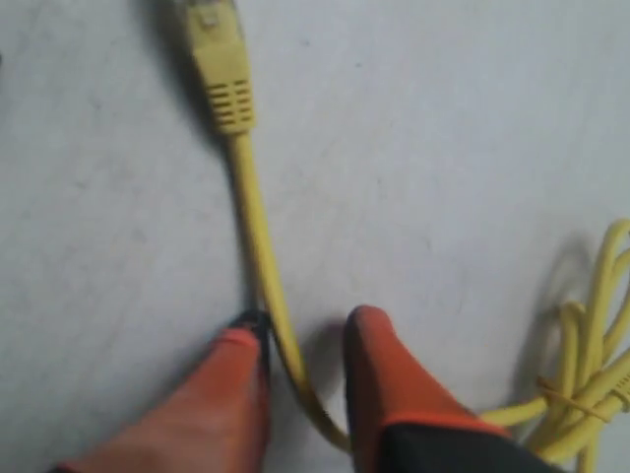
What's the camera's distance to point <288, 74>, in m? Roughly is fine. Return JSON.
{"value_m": 0.11}
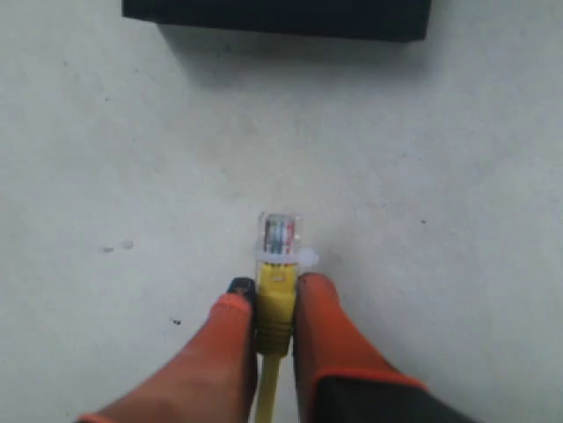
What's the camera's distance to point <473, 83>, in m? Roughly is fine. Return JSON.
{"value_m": 0.14}
